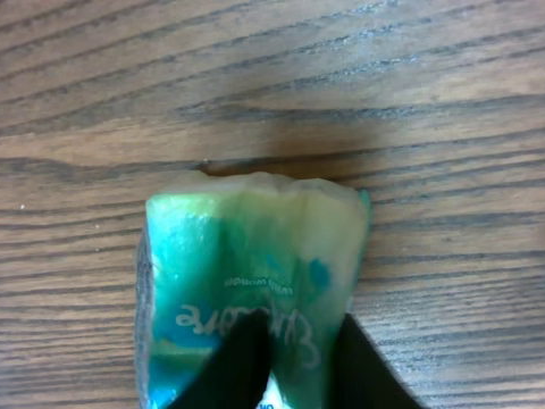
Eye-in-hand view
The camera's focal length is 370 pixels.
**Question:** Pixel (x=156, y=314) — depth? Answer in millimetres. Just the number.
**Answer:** 92

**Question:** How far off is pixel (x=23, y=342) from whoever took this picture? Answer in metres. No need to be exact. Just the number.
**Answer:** 0.12

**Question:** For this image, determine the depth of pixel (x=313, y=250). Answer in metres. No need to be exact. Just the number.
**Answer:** 0.08

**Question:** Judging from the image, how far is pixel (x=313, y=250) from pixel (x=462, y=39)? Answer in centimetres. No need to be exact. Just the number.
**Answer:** 6

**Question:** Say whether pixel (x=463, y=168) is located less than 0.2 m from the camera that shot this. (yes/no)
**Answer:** yes

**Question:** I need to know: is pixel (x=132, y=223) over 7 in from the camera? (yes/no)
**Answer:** no

